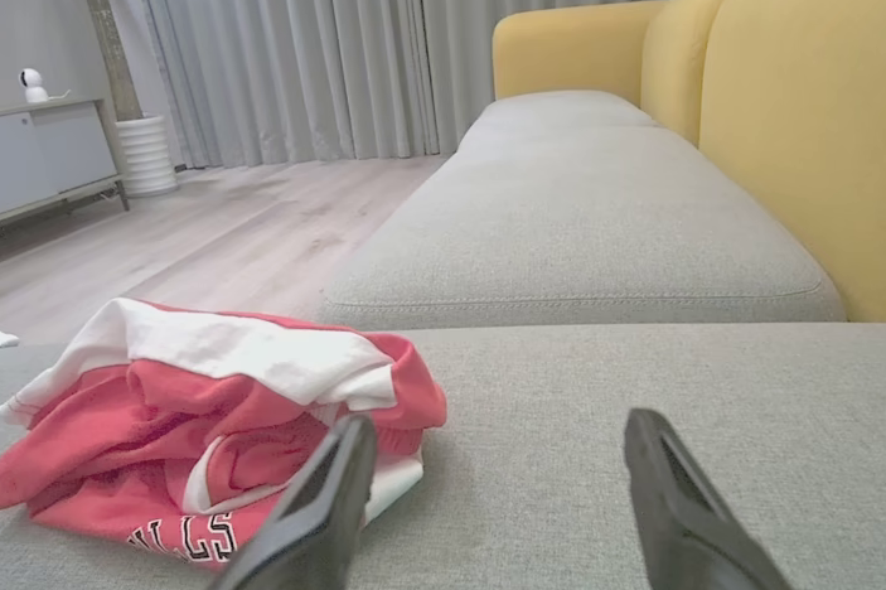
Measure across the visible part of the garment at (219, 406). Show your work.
Real span ≈ 9.9 cm
Edge pixels: (198, 562), (233, 312)
Span in pixels = sqrt((233 - 198)^2 + (562 - 312)^2) = 252 px
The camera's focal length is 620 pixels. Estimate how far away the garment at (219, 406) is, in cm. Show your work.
Distance = focal length * real span / span in pixels = 620 * 9.9 / 252 = 24.4 cm
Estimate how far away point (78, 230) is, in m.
2.576
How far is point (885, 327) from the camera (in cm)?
44.4
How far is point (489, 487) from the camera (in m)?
0.274
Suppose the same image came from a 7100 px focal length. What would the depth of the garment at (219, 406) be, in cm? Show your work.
Distance = focal length * real span / span in pixels = 7100 * 9.9 / 252 = 278.9 cm
